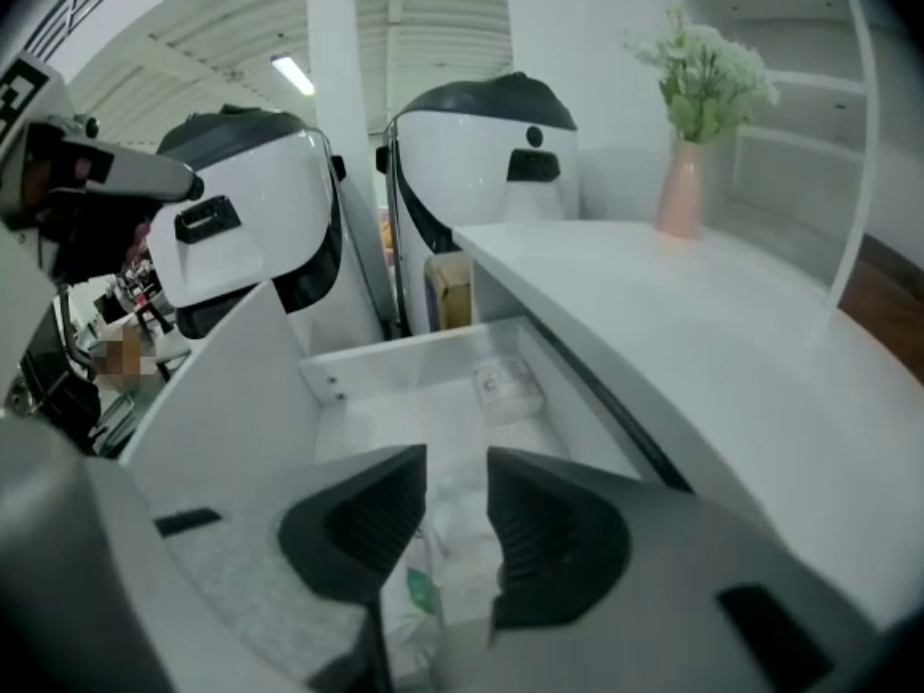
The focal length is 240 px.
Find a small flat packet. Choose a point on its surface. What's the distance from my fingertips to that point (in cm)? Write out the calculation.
Where the fingertips would meet: pixel (443, 444), depth ~ 10.7 cm
Small flat packet: pixel (508, 389), depth ~ 26.3 cm
Forward = object depth - fingertip depth = 26.3 - 10.7 = 15.6 cm
Right of the fingertips ~ 6.4 cm
Down from the fingertips ~ 1.2 cm
Distance = sqrt(forward**2 + right**2 + down**2) = sqrt(15.6**2 + 6.4**2 + 1.2**2) = 16.9 cm
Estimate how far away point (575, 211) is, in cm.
64.5
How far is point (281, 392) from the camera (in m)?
0.214
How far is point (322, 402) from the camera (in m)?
0.296
